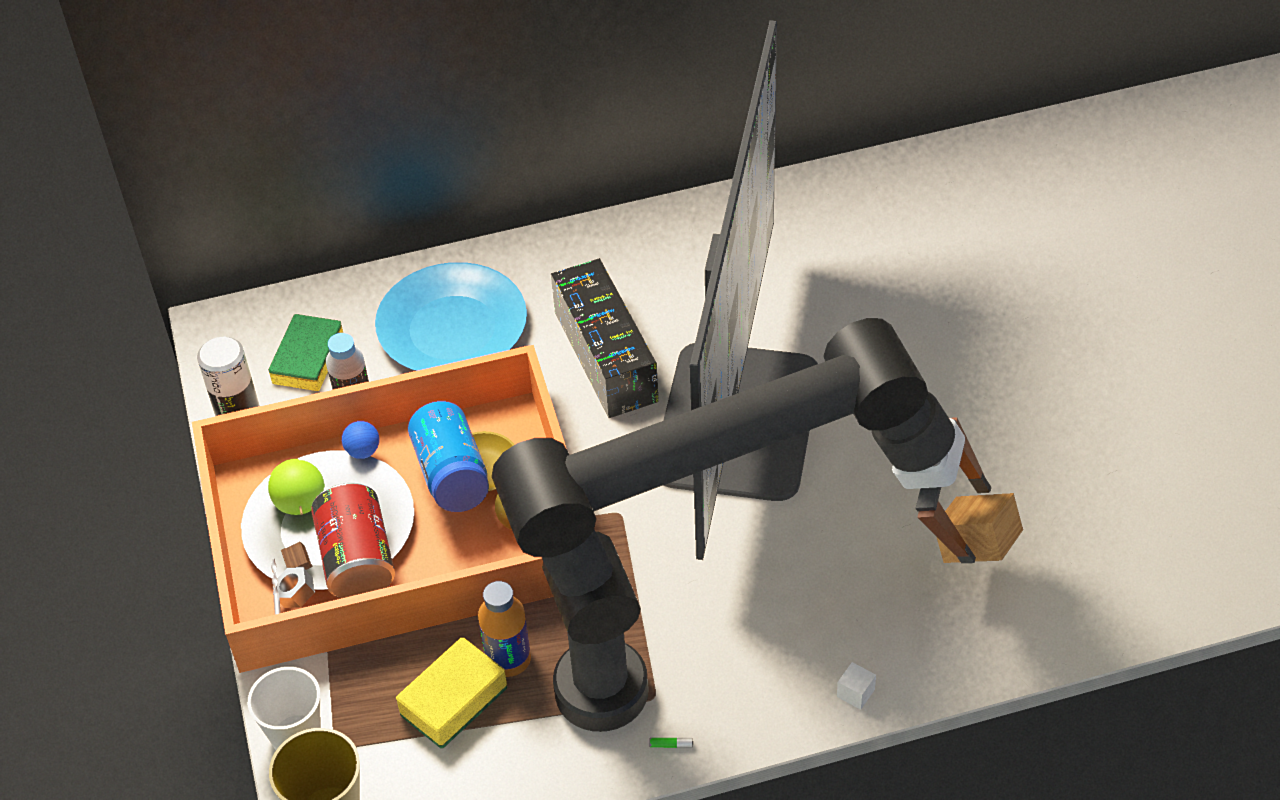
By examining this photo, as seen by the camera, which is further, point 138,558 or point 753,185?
point 138,558

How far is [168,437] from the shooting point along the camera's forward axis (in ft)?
11.207

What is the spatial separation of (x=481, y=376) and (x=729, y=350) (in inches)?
13.68

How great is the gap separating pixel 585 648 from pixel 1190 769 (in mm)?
1284

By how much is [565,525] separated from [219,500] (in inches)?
25.17

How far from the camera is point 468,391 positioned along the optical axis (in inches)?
93.34

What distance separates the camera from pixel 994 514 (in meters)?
2.114

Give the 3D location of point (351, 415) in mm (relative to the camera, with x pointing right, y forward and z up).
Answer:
(-335, 2348, -18)

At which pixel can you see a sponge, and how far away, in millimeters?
(452, 692), 2099 millimeters

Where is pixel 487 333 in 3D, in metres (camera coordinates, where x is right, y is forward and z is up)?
(-0.186, 2.468, 0.081)

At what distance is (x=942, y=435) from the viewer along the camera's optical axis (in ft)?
6.592

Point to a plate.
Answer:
[449, 315]

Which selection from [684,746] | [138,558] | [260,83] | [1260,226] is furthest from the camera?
[138,558]

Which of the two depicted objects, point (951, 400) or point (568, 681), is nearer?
point (568, 681)

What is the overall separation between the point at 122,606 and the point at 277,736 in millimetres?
1227

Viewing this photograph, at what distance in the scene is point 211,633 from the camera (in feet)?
10.354

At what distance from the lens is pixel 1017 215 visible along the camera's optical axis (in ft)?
8.425

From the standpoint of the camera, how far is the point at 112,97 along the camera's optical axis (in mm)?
2263

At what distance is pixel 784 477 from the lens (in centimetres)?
230.0
